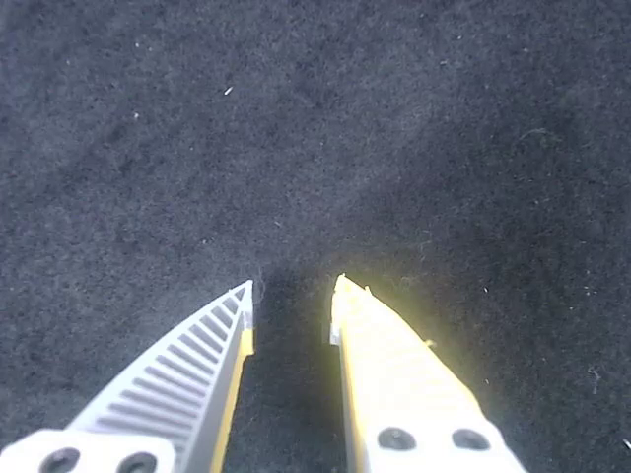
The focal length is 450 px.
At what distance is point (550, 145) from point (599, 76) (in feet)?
0.083

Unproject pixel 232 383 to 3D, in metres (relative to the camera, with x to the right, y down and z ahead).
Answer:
(-0.016, 0.034, 0.100)

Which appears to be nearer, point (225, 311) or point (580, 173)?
point (225, 311)

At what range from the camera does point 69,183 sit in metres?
0.127

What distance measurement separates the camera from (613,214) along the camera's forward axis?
5.43 inches

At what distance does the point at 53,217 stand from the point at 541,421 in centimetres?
16.1

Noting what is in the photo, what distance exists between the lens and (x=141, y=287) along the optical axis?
13.0 centimetres

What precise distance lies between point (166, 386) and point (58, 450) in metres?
0.022

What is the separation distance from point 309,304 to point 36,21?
0.110 meters

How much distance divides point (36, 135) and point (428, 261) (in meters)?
0.118

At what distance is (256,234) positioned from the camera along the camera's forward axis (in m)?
0.130

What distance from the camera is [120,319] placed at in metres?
0.130

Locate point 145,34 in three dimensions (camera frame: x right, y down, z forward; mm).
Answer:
(-44, -54, 125)

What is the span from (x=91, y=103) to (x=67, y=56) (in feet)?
0.047

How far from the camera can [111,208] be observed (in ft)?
0.420

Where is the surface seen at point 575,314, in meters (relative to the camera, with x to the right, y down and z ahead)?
(0.084, 0.026, 0.140)

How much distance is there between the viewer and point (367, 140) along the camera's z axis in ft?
0.426

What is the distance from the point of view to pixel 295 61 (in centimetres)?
12.7

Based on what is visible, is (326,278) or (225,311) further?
(326,278)

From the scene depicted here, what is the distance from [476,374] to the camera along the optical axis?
0.140 metres
